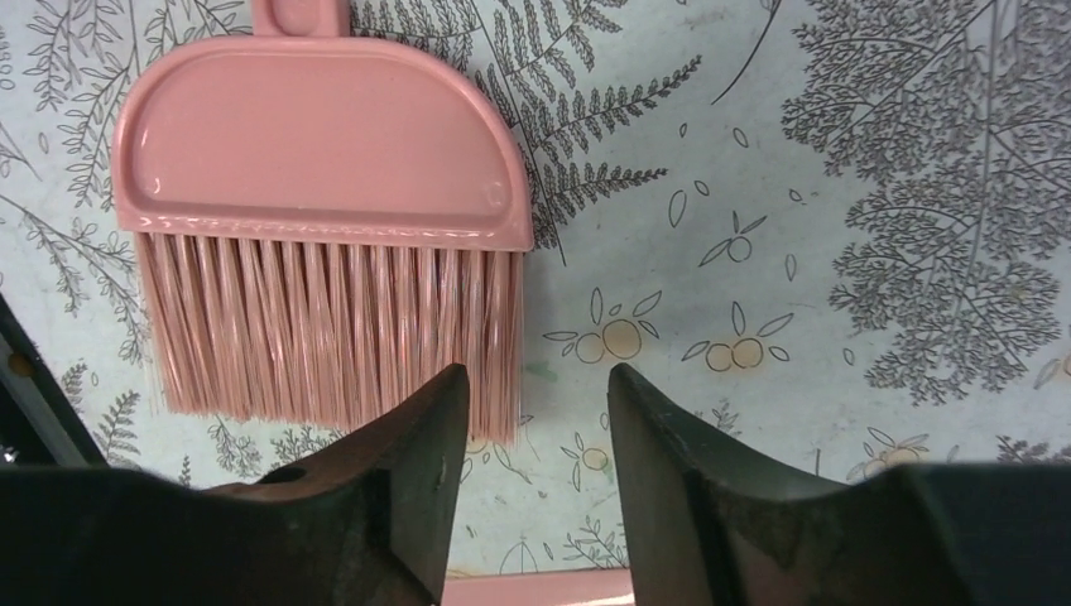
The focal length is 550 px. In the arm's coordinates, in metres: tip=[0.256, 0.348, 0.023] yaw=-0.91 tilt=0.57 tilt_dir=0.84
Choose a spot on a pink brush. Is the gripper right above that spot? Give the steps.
Pink brush: pixel (325, 205)
Where the gripper would land: (545, 350)
Error right in the image ≈ -0.063 m
Error up in the image ≈ 0.045 m
Image right, in the arm's axes = (cos(yaw), sin(yaw)) = (cos(-0.91), sin(-0.91)) = (0.614, -0.790)
Image up, in the arm's axes = (-sin(yaw), cos(yaw)) = (0.790, 0.614)
Move = error right × image right + error up × image up = -0.063 × (0.614, -0.790) + 0.045 × (0.790, 0.614) = (-0.003, 0.077) m
Goal = tip + move = (0.256, 0.348) + (-0.003, 0.077) = (0.253, 0.425) m
Distance to move = √((-0.003)² + 0.077²) = 0.077 m
Lined up (within 0.02 m)? 0.077 ≥ 0.02, so no
